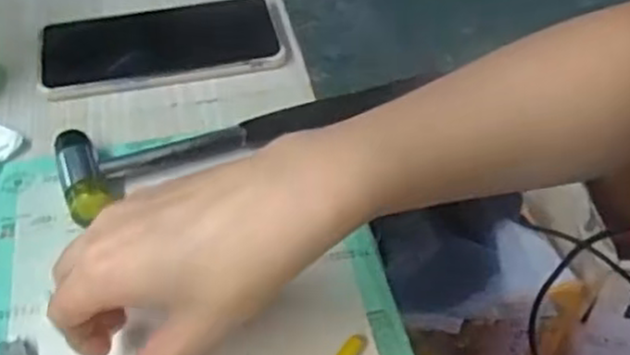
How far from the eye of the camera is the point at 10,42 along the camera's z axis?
48.8 centimetres

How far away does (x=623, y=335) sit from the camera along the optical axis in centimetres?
79.2

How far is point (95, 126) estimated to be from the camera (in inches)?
17.99

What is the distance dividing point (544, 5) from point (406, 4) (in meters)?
0.373

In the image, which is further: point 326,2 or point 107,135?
point 326,2

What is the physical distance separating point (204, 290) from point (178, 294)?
1.1cm

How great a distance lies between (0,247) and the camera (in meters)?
0.386

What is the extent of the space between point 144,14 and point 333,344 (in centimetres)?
28.9

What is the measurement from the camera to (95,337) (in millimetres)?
315

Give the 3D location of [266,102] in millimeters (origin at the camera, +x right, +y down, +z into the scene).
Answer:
(-32, -48, 470)

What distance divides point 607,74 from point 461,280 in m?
0.432

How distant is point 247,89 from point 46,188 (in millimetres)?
143

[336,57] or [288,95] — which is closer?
[288,95]

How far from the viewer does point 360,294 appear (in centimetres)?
36.7

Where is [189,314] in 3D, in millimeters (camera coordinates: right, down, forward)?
(-48, 52, 275)

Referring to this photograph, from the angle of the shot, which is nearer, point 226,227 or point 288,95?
point 226,227

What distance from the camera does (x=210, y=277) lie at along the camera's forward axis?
10.49 inches

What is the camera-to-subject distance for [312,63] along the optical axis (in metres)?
1.576

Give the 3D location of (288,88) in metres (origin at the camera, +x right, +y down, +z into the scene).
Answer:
(-0.017, -0.058, 0.474)

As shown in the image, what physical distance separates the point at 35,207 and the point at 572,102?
284 millimetres

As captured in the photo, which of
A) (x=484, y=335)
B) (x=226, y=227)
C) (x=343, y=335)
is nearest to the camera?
(x=226, y=227)

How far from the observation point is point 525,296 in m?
0.691

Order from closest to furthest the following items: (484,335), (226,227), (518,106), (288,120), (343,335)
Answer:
(226,227) → (518,106) → (343,335) → (288,120) → (484,335)
